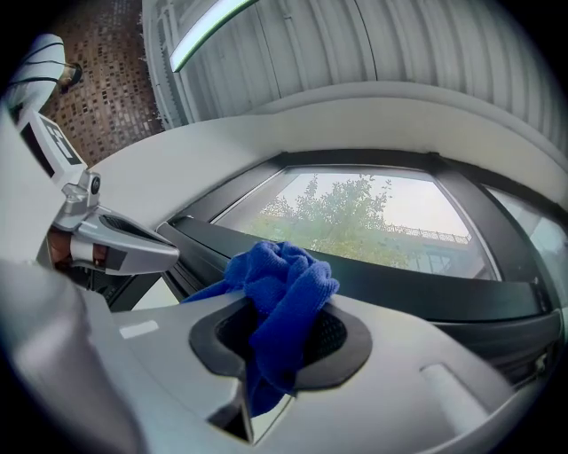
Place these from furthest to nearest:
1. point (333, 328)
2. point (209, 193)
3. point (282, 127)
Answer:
1. point (282, 127)
2. point (209, 193)
3. point (333, 328)

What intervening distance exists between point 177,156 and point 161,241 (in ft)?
1.43

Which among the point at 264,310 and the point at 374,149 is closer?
the point at 264,310

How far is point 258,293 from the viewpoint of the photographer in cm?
8.2

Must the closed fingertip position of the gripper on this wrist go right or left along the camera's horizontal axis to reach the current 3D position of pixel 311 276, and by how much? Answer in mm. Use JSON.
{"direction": "right", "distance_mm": 23}

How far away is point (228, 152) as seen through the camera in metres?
0.55

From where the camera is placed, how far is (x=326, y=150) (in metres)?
0.76

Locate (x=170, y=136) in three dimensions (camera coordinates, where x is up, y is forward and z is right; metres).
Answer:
(0.300, 0.329, -0.386)

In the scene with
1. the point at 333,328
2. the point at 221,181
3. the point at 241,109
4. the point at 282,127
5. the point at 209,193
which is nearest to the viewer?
the point at 333,328

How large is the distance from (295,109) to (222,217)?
0.76 m

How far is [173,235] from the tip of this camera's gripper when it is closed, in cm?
28.7

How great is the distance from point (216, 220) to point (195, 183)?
165mm

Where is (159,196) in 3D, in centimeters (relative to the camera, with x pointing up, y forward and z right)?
(9.3, 34.3, -40.8)

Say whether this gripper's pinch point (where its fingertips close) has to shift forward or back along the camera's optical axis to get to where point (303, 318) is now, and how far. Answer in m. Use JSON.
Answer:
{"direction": "back", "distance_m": 0.041}

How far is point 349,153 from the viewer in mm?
691

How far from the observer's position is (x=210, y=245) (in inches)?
8.31

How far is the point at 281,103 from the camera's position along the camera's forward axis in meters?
0.71

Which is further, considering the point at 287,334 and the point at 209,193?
the point at 209,193

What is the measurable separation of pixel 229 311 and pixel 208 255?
0.14 metres

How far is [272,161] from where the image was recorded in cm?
77.9

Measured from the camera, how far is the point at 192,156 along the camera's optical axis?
16.33 inches

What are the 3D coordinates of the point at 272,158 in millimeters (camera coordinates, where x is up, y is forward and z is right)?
(421, 799, -69)

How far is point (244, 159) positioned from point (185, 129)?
1.040ft

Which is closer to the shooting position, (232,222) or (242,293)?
(242,293)

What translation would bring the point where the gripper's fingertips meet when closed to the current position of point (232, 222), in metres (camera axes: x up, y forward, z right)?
(0.065, 0.474, -0.221)

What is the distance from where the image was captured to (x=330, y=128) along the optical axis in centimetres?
65.9

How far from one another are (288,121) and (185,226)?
0.84m
